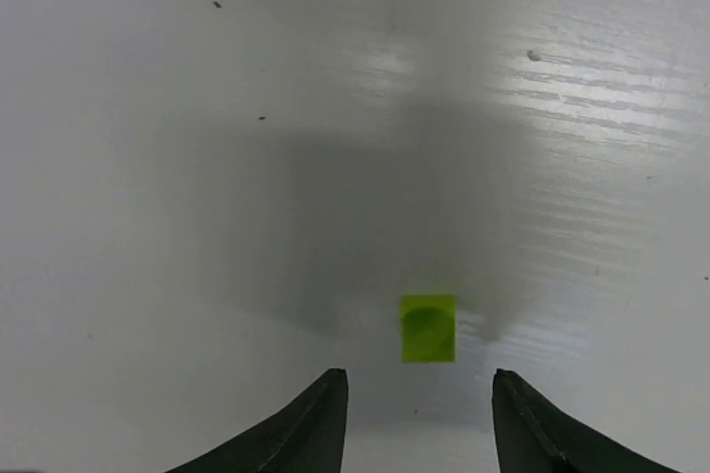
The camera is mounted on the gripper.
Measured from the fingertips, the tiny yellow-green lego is 1.9 cm away.
